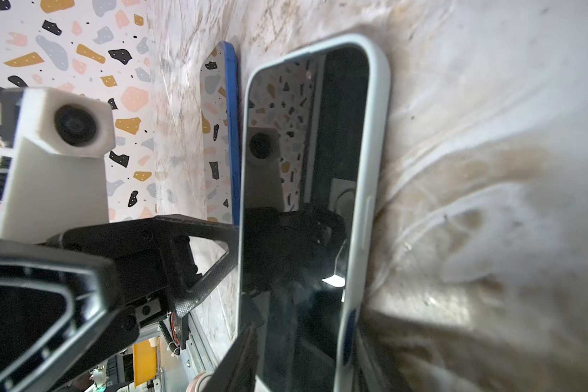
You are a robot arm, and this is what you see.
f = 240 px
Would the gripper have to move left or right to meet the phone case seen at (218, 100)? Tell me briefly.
Compared with the jaws, the phone case seen at (218, 100) is off to the left.
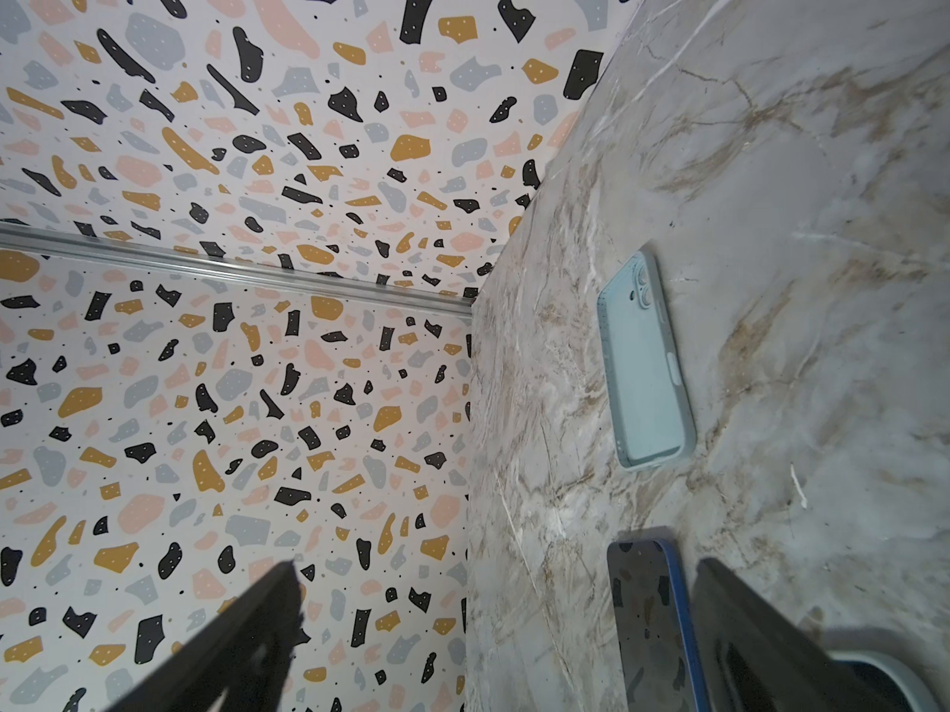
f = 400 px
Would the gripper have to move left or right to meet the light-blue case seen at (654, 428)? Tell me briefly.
Compared with the jaws, the light-blue case seen at (654, 428) is off to the right.
